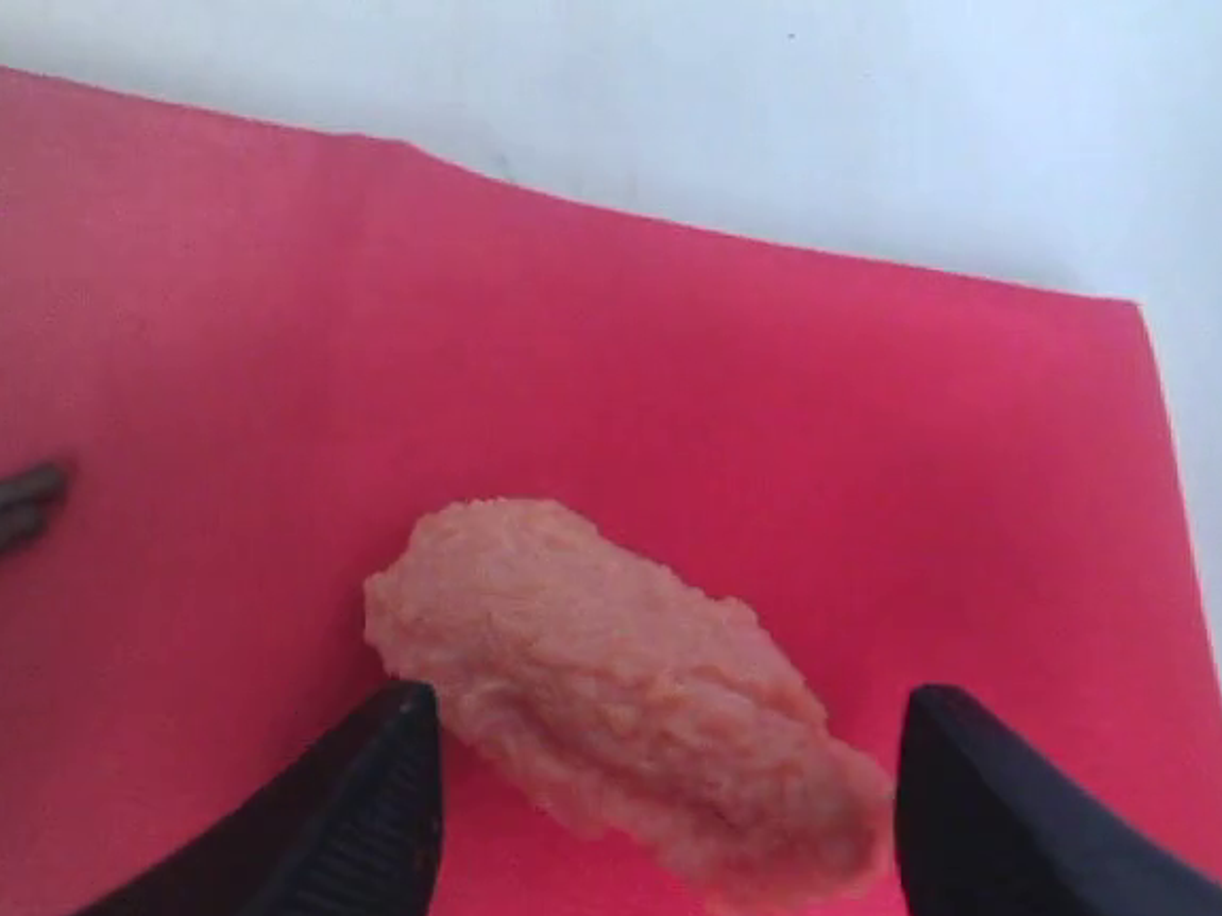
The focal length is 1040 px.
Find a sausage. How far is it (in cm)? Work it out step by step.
Position in the image: (632, 691)
Edges: (387, 568), (891, 842)
Size in the image = sqrt((891 - 387)^2 + (842 - 568)^2) = 574 px
Physical size ≈ 7.0 cm
Depth = focal length * physical size / size in the image = 1040 * 7.0 / 574 = 12.7 cm
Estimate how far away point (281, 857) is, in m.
0.080
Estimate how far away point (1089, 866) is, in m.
0.080
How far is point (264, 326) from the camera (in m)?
0.157
